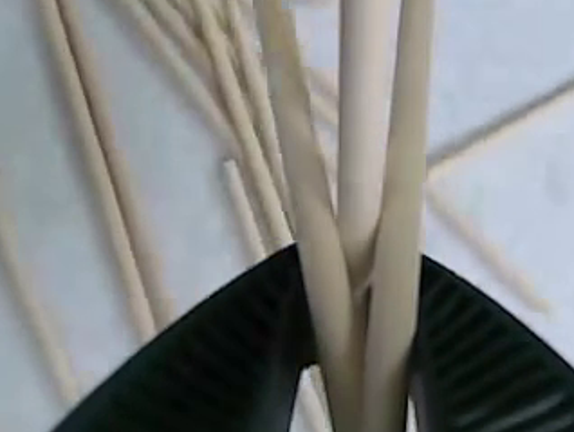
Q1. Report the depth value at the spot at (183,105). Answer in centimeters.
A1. 27.3cm

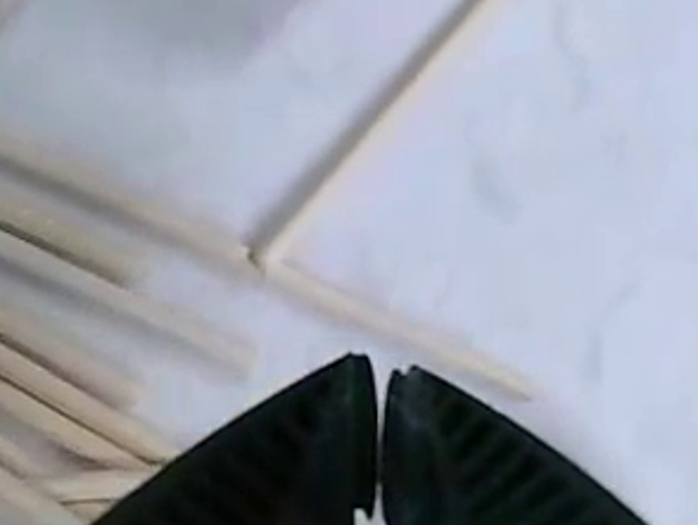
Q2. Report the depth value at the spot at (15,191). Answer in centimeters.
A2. 23.3cm

